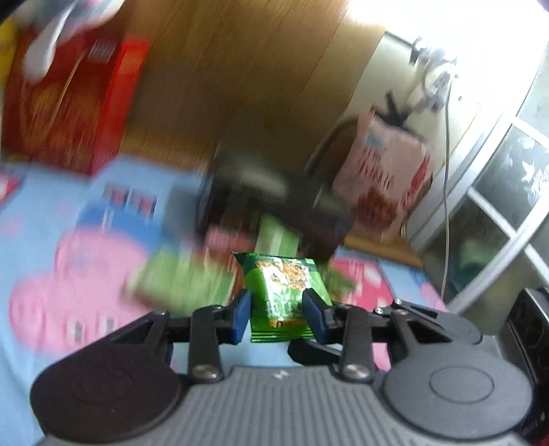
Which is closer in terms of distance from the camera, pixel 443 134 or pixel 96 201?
pixel 96 201

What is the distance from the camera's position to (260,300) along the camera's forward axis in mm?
141

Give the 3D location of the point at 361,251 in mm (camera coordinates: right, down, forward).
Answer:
(154, 31, 471)

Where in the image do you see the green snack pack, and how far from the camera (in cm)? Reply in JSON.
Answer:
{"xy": [283, 292], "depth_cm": 14.8}

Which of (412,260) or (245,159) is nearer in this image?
(245,159)

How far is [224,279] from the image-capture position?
0.769 ft

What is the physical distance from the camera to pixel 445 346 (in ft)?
0.206

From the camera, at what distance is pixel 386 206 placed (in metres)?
0.490

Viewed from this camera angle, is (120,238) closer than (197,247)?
Yes

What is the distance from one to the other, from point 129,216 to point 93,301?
123 mm

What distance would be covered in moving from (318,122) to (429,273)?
540 mm

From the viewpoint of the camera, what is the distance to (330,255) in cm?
37.6

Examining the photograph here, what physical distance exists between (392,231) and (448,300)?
28.8cm

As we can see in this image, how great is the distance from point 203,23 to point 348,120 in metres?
0.330

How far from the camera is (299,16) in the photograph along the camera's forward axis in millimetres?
298

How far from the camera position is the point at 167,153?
1.312 feet

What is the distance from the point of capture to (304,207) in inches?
12.13

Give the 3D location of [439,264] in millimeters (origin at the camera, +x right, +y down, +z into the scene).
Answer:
(471, 87, 650)

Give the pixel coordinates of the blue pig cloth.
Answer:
(51, 212)
